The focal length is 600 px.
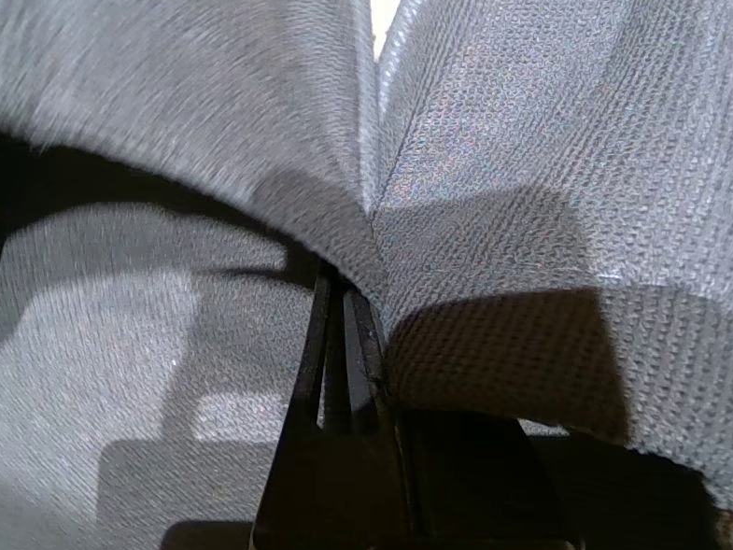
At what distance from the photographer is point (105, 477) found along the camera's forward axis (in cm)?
12.4

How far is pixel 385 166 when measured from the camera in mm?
124

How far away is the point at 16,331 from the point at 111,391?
0.99 inches

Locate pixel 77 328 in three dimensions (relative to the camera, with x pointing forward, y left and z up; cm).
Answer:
(12.6, 6.2, -1.1)

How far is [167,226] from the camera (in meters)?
0.128

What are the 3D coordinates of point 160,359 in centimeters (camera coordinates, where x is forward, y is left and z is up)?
(12.7, 4.4, -1.8)

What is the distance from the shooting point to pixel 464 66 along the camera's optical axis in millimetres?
124

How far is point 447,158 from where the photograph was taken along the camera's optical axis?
0.123 meters

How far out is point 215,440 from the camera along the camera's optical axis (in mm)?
127

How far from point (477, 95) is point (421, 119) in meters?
0.012

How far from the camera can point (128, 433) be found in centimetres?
12.5

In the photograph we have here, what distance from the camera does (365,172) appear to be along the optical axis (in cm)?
12.5

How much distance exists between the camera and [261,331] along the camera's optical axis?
129 millimetres

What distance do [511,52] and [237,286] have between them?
7.5 centimetres

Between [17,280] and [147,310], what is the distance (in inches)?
1.15

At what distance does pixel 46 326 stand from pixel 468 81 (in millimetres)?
103

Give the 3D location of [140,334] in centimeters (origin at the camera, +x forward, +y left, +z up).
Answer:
(12.7, 4.9, -1.3)
